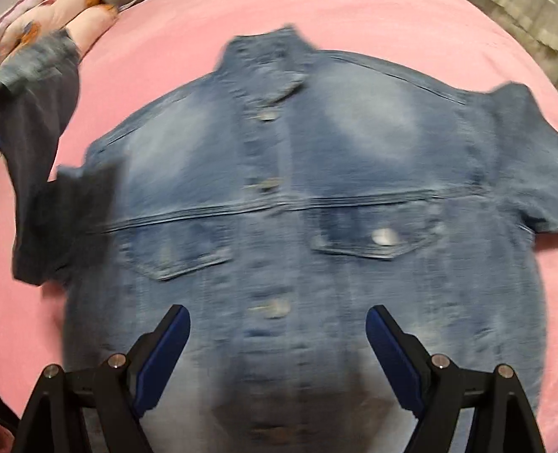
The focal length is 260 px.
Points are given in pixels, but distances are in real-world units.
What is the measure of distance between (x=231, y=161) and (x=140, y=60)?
44.3 centimetres

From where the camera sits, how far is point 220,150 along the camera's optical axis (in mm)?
259

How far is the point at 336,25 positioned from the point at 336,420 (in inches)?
20.54

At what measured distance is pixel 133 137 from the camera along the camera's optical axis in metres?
0.304

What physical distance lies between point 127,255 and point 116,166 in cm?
13.7

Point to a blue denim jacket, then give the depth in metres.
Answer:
[319, 183], 0.225 metres

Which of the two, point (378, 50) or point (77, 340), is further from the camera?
point (378, 50)

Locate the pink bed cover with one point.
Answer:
(361, 3)

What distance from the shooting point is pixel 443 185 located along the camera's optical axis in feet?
0.666

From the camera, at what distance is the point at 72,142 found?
0.363m

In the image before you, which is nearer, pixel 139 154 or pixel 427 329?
pixel 427 329

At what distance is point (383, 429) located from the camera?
0.142 m

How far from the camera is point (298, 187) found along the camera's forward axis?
0.744ft

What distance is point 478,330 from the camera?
153mm

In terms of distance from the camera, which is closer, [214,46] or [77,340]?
[77,340]

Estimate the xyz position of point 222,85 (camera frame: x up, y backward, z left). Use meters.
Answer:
(0.189, -0.303, 0.075)

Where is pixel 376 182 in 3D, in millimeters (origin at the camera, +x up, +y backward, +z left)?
(39, -216, -86)

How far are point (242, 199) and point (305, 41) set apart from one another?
0.268 metres

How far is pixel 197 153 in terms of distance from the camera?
0.263 metres
